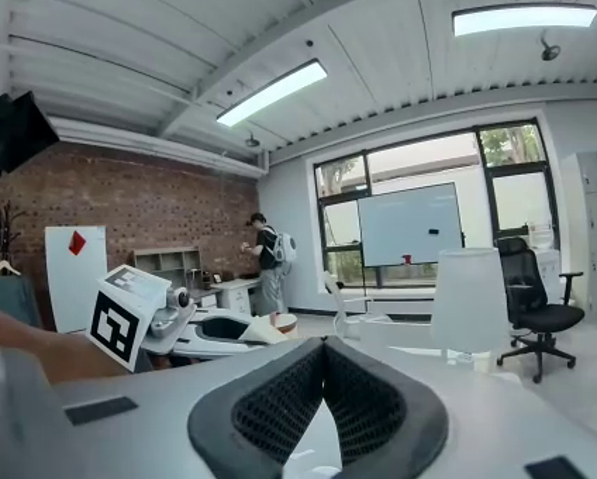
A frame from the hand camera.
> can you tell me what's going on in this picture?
a wide view of a bright room with a brick wall and big windows, where someone wearing a backpack stands by a desk and a dark gripper shows up close at the bottom.
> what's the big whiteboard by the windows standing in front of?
the windows
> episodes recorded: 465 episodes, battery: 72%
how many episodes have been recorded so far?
465 episodes
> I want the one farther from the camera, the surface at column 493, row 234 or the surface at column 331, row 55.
The surface at column 493, row 234 is the farther one.
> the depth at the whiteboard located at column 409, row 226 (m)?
Looks like 2.27 meters.
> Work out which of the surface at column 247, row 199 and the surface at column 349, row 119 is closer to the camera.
The surface at column 349, row 119 is closer to the camera.
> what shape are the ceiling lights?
long rectangles
